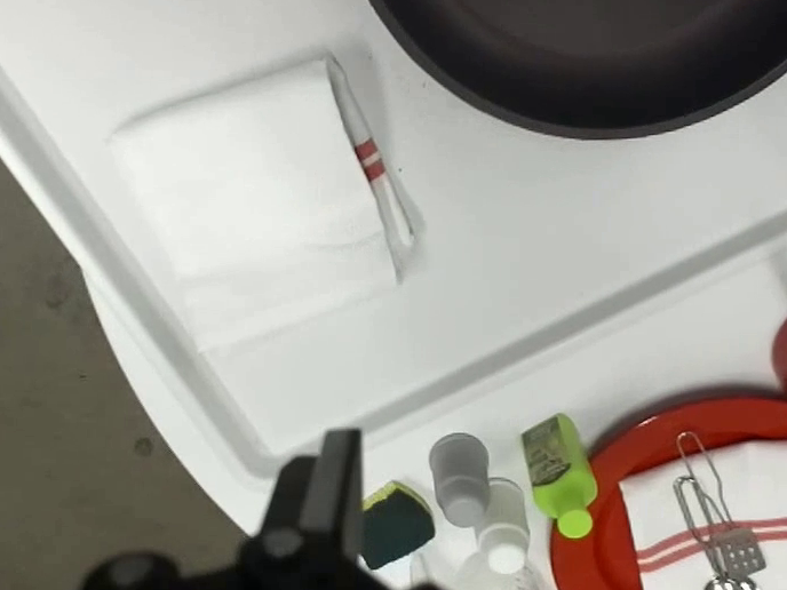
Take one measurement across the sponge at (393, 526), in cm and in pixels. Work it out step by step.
Actual size ≈ 5.7 cm
Edge pixels: (376, 492), (407, 555)
Size in pixels = √((407 − 376)² + (555 − 492)²) = 70 px
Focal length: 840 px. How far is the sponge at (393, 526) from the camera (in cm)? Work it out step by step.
Distance from the camera = focal length × actual size ÷ size in pixels = 840 × 5.7 ÷ 70 = 68.4 cm
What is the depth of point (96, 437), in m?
1.420
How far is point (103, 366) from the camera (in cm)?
136.3
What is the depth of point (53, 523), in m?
1.488
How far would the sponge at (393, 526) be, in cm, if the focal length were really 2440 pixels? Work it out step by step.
Distance from the camera = focal length × actual size ÷ size in pixels = 2440 × 5.7 ÷ 70 = 198.7 cm
